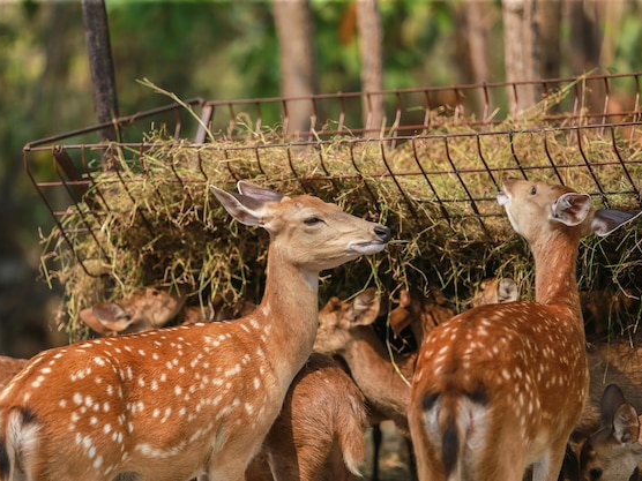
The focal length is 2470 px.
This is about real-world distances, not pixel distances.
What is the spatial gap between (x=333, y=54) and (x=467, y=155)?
581 inches

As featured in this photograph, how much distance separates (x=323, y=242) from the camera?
11.8 metres

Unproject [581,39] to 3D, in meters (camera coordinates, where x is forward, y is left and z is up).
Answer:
(25.25, -2.66, 2.05)

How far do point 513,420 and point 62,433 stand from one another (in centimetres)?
183

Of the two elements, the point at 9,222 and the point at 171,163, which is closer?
the point at 171,163

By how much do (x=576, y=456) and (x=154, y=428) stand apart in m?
3.07

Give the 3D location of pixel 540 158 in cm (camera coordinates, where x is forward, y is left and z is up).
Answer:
(1425, -127, 47)

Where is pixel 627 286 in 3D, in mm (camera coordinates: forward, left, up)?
(13127, -1627, -245)

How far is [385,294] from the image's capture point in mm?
13602

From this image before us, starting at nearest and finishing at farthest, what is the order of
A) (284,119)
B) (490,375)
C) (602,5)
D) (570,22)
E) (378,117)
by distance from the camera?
(490,375) < (284,119) < (378,117) < (570,22) < (602,5)

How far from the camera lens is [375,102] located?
19.2m

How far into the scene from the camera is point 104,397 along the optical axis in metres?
10.4

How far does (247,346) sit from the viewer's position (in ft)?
38.6

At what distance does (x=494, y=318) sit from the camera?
35.2ft

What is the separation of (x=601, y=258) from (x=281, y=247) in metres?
1.94

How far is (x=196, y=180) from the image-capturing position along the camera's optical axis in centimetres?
1336

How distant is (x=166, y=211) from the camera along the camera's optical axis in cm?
1357

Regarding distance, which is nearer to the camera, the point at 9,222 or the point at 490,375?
the point at 490,375

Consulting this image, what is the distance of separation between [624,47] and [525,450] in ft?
77.2

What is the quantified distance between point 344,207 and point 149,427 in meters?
2.80

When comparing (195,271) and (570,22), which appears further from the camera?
(570,22)

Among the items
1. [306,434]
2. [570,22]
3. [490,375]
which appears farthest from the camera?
[570,22]

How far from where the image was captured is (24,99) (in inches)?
1421
